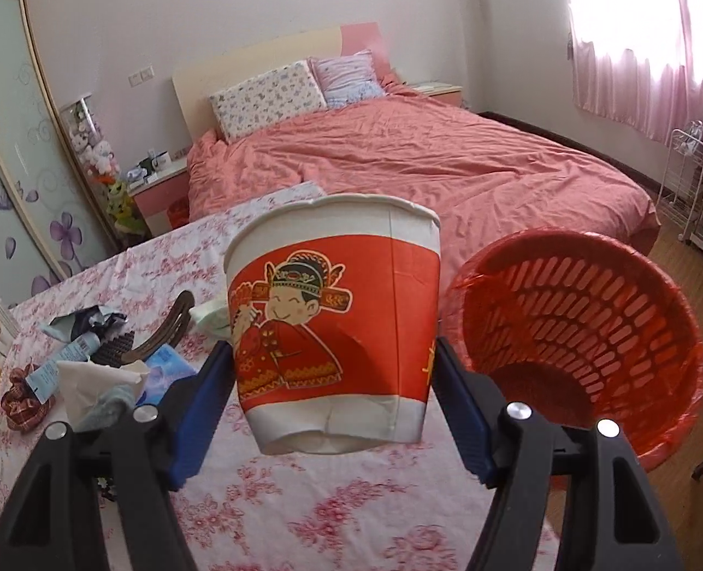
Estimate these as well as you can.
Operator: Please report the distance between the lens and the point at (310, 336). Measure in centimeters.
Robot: 9.2 centimeters or so.
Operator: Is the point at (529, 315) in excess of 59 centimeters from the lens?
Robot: no
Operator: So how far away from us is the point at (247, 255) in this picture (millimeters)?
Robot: Maybe 109 millimeters.
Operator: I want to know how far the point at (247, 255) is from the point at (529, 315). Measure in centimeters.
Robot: It comes to 40.1 centimeters.
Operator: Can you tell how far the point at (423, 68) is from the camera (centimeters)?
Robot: Close to 232.8 centimeters.
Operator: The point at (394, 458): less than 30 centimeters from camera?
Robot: yes
